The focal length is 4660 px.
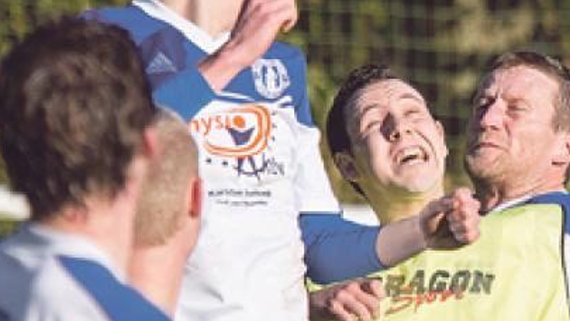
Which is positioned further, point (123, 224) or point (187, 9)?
point (187, 9)

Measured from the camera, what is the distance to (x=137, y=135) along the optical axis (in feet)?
19.7

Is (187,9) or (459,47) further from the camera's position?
(459,47)

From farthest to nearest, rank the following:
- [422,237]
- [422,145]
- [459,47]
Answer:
[459,47]
[422,145]
[422,237]

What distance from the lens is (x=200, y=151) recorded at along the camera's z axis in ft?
27.7

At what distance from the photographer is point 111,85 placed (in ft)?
19.7

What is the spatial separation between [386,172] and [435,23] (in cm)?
1206

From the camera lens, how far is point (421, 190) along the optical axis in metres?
9.51

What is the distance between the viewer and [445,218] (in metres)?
7.77

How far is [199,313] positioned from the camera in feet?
27.5

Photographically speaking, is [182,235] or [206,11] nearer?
[182,235]

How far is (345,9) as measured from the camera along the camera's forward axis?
20808 mm

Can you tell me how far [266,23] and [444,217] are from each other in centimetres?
47

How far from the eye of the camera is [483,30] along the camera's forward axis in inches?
854

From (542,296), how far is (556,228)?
0.47ft

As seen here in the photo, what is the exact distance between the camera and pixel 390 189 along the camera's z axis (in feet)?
31.4

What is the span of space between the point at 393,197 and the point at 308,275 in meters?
0.78

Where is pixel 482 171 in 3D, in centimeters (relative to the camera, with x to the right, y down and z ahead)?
(39, 2, 929)

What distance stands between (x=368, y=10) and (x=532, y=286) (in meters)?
12.0

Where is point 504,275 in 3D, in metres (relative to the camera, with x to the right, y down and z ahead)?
(0.42, 0.22, 8.92)

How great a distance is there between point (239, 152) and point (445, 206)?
88 cm

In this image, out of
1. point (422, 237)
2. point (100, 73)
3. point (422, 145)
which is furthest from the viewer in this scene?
point (422, 145)

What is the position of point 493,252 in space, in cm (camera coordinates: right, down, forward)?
(40, 18, 896)
